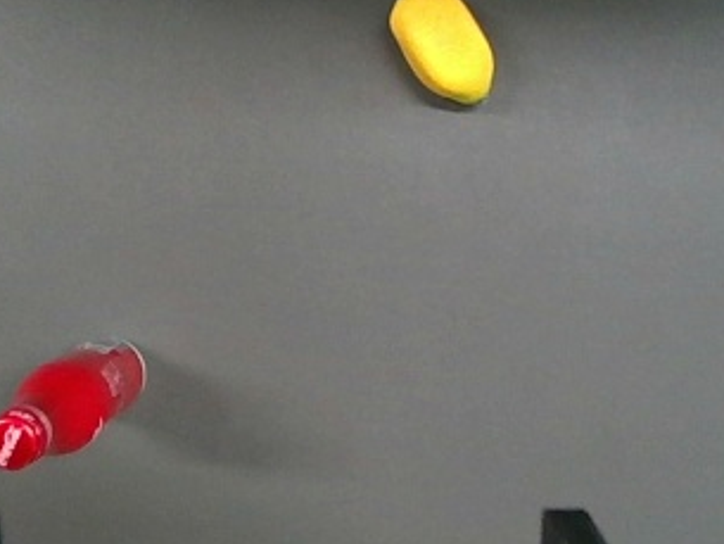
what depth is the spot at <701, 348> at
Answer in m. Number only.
0.65
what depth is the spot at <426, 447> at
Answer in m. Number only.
0.66
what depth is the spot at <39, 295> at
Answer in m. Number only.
0.64
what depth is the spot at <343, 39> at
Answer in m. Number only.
0.63
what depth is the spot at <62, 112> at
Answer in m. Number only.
0.63
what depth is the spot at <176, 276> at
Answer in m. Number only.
0.64
